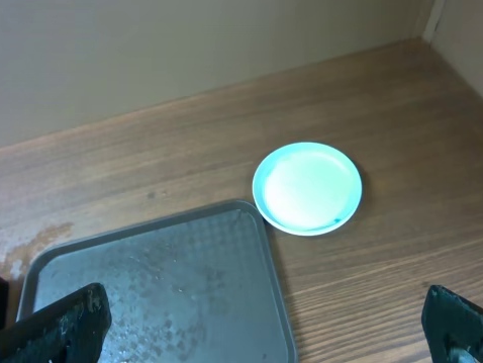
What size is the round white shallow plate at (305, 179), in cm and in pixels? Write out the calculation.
True size ~ 18.7 cm
Edges: (253, 189), (361, 189)
Apparent size = 361 - 253 = 108 px
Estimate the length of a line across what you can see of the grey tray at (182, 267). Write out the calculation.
True size ~ 42.2 cm
Edges: (24, 282), (278, 282)
Apparent size = 278 - 24 = 254 px
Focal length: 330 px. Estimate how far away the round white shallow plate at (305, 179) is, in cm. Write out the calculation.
Distance = focal length * true size / apparent size = 330 * 18.7 / 108 = 57.1 cm
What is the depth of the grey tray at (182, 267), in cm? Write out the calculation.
Distance = focal length * true size / apparent size = 330 * 42.2 / 254 = 54.8 cm
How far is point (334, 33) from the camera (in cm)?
74.6
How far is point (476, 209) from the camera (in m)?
0.537
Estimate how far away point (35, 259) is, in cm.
55.8
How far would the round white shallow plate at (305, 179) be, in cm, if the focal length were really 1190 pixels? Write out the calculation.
Distance = focal length * true size / apparent size = 1190 * 18.7 / 108 = 206.0 cm
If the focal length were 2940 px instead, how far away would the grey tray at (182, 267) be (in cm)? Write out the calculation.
Distance = focal length * true size / apparent size = 2940 * 42.2 / 254 = 488.5 cm
